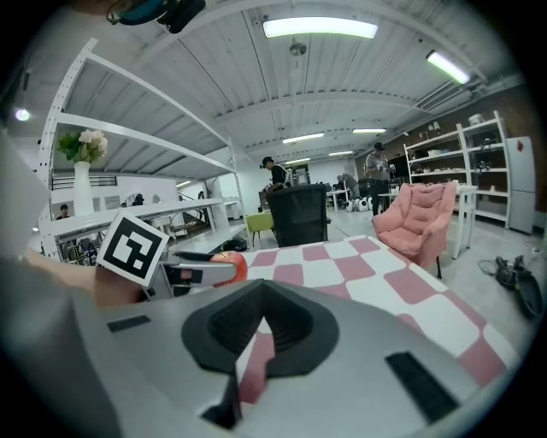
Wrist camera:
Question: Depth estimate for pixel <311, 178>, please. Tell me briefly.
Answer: Estimated at 15.4 ft.

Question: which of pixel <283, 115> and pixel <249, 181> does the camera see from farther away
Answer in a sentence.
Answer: The more distant is pixel <249, 181>.

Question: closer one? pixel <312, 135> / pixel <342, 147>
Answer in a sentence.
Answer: That would be pixel <312, 135>.

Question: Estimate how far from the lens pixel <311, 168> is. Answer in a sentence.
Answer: I'd say 15.2 ft.

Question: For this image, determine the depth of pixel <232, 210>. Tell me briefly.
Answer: Looks like 15.9 ft.

